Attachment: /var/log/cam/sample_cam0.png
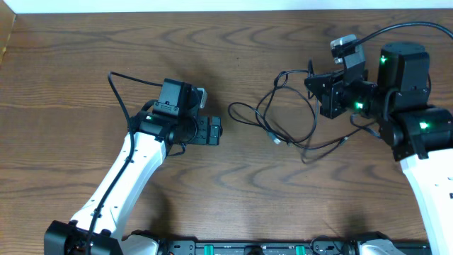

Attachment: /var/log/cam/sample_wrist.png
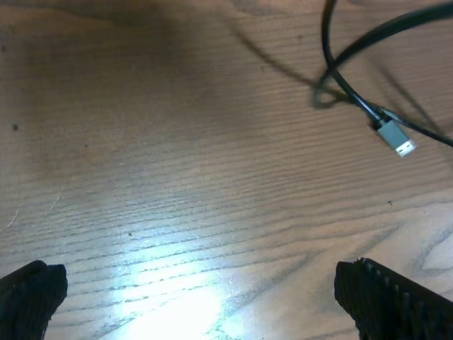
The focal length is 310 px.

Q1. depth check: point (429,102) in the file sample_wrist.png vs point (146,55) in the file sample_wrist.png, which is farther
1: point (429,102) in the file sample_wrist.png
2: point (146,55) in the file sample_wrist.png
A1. 1

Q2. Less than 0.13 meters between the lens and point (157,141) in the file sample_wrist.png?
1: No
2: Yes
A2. 1

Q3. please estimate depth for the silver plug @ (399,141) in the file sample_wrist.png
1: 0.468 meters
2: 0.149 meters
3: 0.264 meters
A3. 3

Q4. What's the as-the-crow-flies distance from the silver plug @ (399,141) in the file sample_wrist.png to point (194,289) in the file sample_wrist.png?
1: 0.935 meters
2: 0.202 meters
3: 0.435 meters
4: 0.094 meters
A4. 2

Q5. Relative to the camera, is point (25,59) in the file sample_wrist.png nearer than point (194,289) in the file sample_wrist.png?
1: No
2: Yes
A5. 2

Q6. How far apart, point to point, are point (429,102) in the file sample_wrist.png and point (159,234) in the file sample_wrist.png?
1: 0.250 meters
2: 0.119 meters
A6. 1

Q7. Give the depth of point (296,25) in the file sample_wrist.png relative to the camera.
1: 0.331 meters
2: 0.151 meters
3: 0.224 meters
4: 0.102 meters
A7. 3

